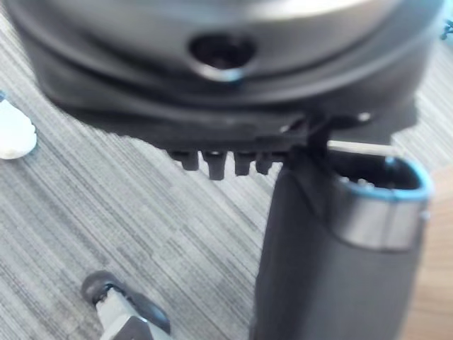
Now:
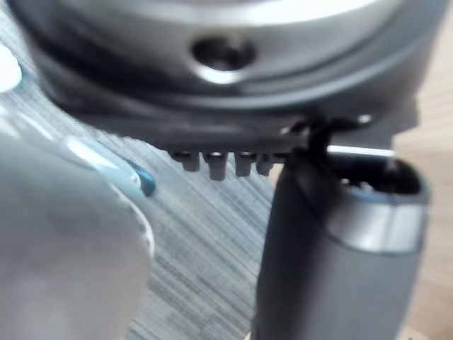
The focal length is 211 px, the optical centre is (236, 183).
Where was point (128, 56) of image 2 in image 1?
on the gripper
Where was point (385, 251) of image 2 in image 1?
moved
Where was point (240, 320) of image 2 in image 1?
out of view
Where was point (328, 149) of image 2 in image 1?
moved
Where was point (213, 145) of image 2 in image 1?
on the gripper
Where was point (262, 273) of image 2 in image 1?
on the gripper
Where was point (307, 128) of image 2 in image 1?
on the gripper
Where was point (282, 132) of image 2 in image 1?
on the gripper
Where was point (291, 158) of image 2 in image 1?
on the gripper
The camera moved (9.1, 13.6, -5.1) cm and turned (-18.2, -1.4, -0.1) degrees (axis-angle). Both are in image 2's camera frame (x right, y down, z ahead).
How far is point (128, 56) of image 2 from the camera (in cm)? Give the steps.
Match in image 1: it moves with the camera, so can't triangulate
Depth ≈ 4.3 cm
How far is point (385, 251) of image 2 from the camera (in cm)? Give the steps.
Match in image 1: it moved, so can't triangulate
Depth ≈ 4.3 cm
